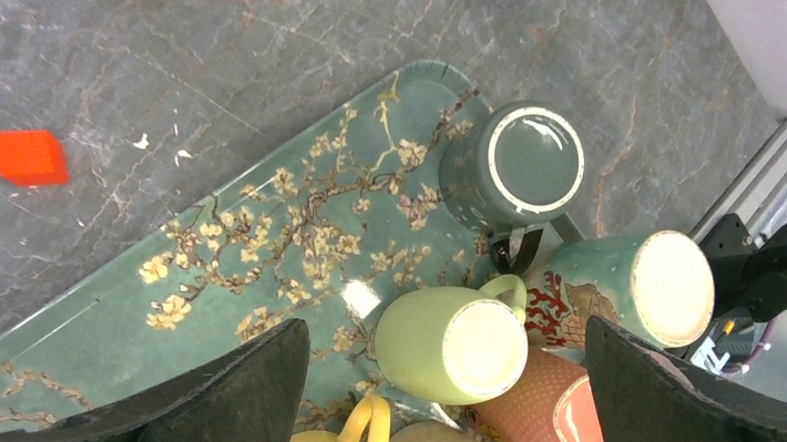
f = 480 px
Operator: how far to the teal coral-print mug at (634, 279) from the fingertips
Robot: 17.8 centimeters
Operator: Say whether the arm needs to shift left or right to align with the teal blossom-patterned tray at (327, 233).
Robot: Left
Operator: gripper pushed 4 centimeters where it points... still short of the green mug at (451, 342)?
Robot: Yep
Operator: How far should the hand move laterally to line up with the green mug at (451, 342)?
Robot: Right 0.3 centimeters
